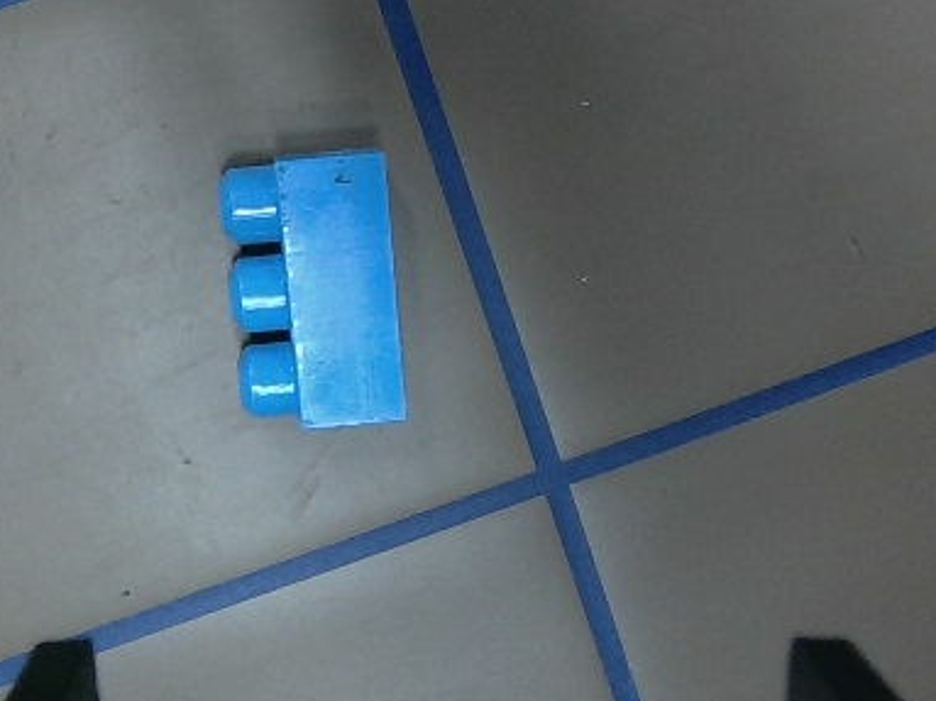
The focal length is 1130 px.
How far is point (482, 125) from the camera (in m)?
0.416
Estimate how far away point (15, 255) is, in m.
0.410
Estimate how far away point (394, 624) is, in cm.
44.3
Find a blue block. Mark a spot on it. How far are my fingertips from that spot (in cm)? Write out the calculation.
Where the fingertips would meet: pixel (448, 660), depth ≈ 16.0 cm
Blue block: pixel (323, 291), depth ≈ 38.7 cm
Ahead = object depth - fingertip depth = 38.7 - 16.0 = 22.7 cm
Right of the fingertips ≈ -2.5 cm
Down from the fingertips ≈ -4.4 cm
Straight-line distance = sqrt(ahead^2 + right^2 + down^2) = sqrt(22.7^2 + (-2.5)^2 + (-4.4)^2) = 23.3 cm
